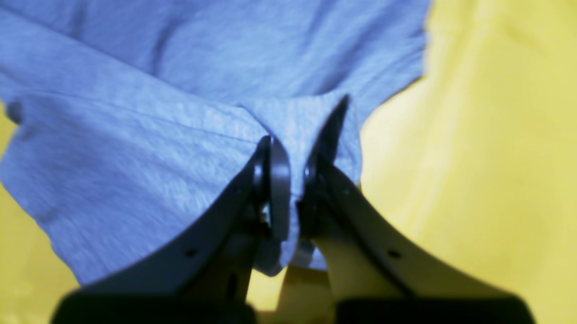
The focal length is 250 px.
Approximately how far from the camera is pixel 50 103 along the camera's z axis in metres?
0.18

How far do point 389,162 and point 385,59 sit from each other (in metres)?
0.08

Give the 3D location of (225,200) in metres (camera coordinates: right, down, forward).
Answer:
(-0.020, 0.012, 0.079)

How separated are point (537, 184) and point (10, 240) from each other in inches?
16.43

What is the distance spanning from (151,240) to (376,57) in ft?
0.71

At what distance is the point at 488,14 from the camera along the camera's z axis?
0.712 ft

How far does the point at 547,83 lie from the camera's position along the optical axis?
204mm

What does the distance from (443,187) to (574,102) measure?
13.6 centimetres

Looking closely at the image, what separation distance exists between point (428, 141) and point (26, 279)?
331mm

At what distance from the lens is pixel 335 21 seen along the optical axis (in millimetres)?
210

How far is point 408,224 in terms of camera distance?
186 mm

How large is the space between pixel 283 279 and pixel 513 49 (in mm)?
272

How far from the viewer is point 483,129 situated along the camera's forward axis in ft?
0.65

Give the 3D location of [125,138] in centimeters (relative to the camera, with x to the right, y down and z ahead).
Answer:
(-11.6, -1.7, 17.5)

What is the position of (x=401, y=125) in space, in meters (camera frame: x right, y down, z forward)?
(0.091, -0.030, 0.201)

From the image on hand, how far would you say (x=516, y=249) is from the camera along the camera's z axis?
181 mm

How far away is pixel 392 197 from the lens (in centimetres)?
19.1

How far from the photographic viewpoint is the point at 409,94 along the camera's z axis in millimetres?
205
